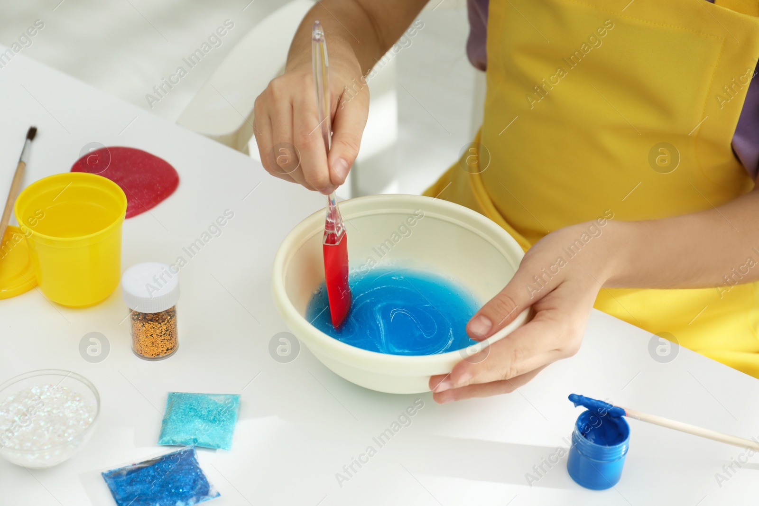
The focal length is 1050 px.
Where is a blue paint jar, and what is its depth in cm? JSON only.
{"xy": [598, 450], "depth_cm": 61.3}
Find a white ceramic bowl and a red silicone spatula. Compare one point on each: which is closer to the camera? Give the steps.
White ceramic bowl: at (406, 247), depth ≈ 74.4 cm
Red silicone spatula: at (334, 217), depth ≈ 67.6 cm
Compare the depths: 67.6 < 74.4
Answer: red silicone spatula
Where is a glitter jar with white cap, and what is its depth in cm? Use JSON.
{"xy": [152, 308], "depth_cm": 65.2}
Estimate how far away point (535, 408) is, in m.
0.673
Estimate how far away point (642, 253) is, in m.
0.708
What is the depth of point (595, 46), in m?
0.753
